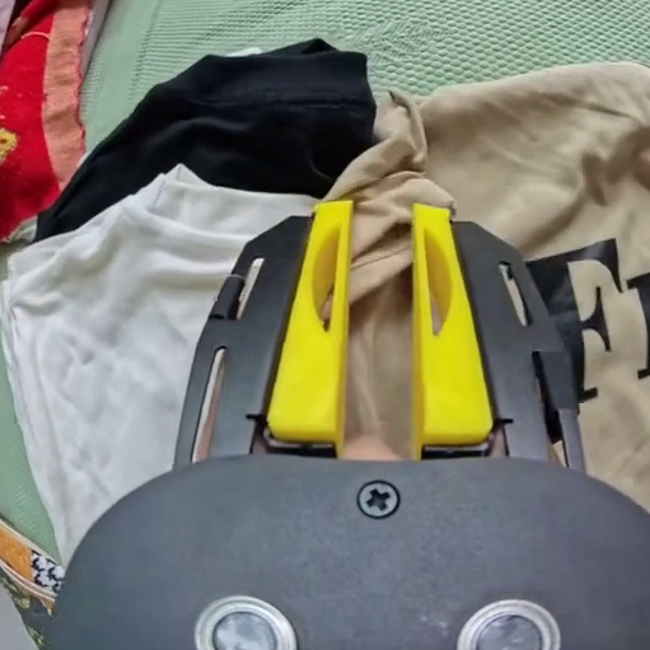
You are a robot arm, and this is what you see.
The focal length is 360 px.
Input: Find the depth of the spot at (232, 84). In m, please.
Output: The camera is 0.152 meters from the spot at (232, 84).
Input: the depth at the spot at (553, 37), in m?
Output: Somewhere near 0.159 meters.
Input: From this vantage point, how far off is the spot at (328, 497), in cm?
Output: It's roughly 5.7 centimeters from the lens.
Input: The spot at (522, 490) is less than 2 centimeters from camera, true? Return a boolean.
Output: false
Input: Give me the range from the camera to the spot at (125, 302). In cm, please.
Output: Around 19.1 centimeters.
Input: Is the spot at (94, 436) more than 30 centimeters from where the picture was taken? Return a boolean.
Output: false
